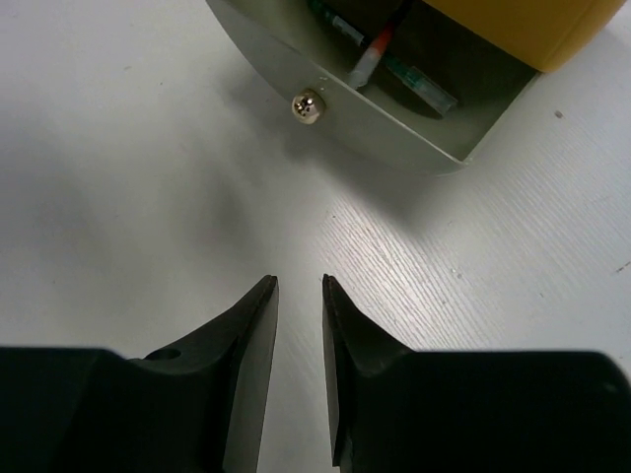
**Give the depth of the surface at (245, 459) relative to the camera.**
Roughly 95 millimetres

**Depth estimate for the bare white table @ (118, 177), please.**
Roughly 323 millimetres

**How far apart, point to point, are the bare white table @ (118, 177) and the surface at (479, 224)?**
Roughly 293 millimetres

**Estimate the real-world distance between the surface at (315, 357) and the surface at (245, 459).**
Roughly 180 millimetres

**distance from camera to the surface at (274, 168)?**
Roughly 313 millimetres

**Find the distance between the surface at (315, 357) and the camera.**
Roughly 272 millimetres

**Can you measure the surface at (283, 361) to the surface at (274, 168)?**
Roughly 149 millimetres

